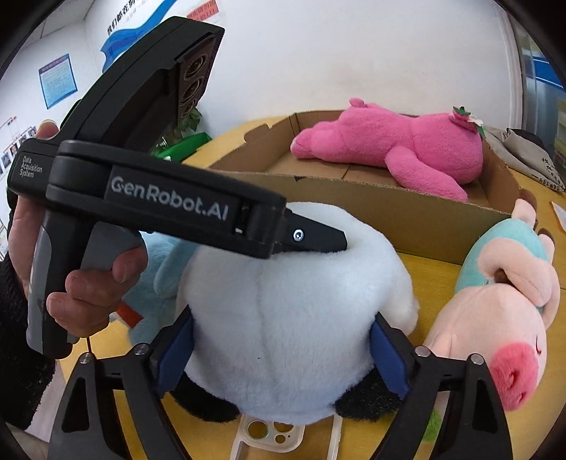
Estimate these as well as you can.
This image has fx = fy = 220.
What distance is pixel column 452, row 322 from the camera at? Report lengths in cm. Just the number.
9.0
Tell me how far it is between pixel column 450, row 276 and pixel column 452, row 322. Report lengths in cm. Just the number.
10.9
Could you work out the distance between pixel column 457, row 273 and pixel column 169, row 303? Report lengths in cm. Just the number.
26.9
